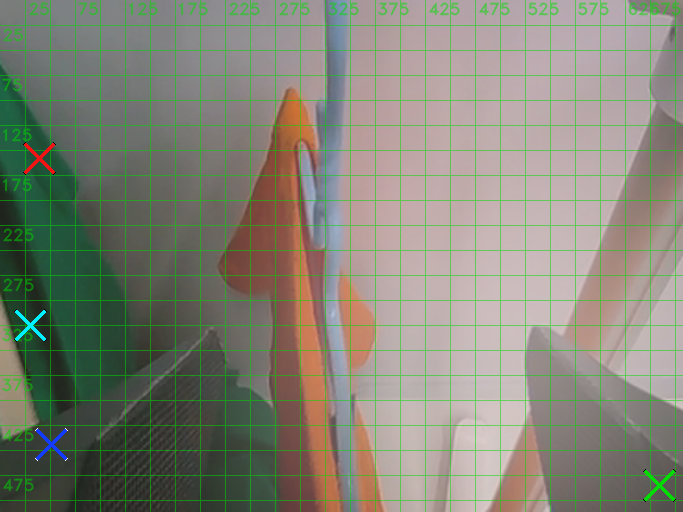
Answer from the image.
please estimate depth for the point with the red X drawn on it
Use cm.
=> 34.8 cm
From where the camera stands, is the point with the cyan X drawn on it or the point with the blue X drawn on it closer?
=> the point with the blue X drawn on it
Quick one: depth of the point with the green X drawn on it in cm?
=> 7.7 cm
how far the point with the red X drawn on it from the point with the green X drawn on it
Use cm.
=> 33.2 cm
